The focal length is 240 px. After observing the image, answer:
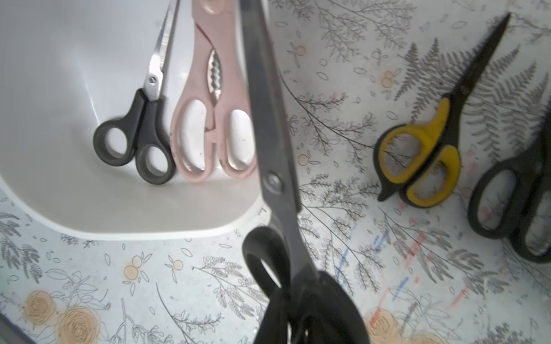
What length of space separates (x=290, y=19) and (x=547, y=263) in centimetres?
27.2

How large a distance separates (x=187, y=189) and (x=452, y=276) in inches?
8.68

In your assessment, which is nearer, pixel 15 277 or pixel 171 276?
pixel 171 276

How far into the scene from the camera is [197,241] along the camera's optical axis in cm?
21.5

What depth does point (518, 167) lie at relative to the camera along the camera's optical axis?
170mm

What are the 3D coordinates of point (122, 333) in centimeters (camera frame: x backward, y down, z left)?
(-22.3, 12.8, 12.8)

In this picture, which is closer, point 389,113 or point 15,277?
point 389,113

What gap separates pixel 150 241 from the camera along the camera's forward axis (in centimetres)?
22.3

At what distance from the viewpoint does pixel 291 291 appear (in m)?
0.097

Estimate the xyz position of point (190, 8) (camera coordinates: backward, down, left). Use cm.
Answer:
(-16.8, -10.5, 5.7)

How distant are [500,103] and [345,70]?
13.0 centimetres

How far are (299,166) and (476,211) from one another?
142 mm

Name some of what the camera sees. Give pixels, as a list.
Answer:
- big black-handled scissors (274,126)

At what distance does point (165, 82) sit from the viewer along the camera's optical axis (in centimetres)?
18.7

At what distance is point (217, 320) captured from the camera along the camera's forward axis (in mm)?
210

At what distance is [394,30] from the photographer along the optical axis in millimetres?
193

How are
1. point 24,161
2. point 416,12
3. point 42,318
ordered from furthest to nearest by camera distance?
point 42,318 > point 416,12 > point 24,161

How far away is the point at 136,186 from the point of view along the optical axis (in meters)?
0.204
